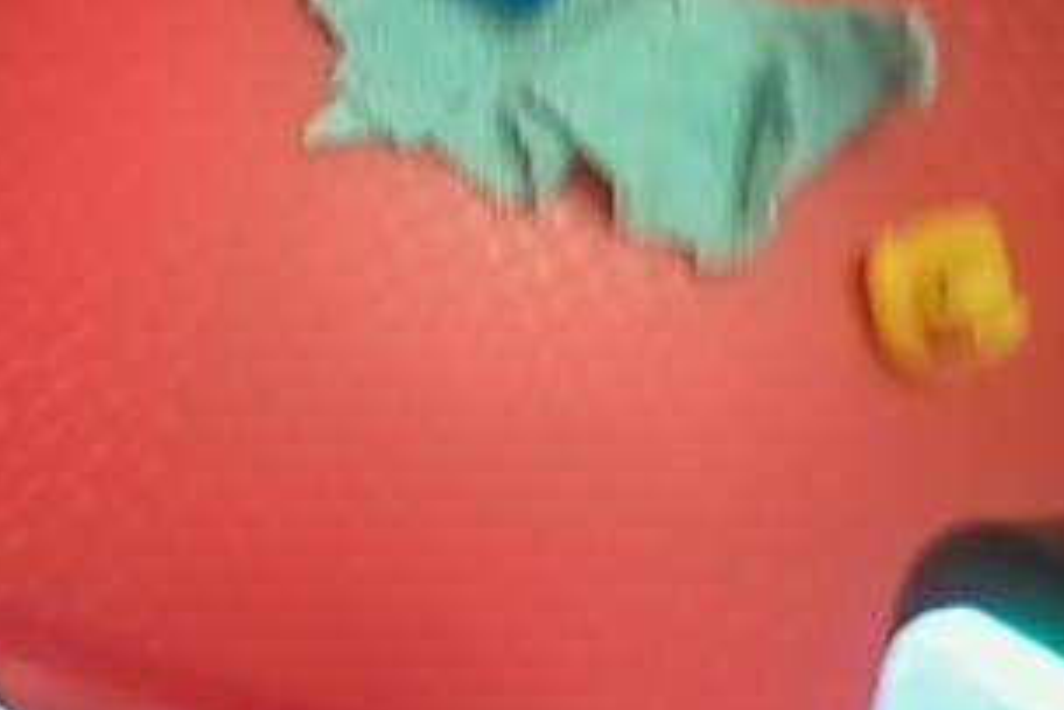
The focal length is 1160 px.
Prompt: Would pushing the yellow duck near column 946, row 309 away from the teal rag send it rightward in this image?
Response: Yes.

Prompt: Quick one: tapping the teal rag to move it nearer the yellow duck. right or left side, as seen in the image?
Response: Left.

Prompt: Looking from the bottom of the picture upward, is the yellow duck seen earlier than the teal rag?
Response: Yes.

